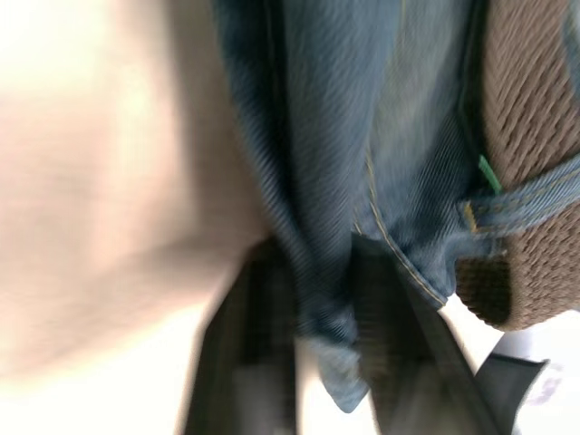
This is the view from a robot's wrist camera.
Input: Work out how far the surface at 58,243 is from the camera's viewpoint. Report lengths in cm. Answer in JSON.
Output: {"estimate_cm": 6.8}
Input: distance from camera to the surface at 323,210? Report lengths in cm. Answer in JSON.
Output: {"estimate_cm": 7.1}
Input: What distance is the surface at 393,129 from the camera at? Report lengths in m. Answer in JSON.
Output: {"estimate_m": 0.101}
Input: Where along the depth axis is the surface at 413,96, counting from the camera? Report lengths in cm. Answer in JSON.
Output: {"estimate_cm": 9.9}
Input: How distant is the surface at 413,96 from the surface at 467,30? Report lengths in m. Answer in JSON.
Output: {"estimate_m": 0.022}
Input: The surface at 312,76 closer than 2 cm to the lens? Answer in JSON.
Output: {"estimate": false}
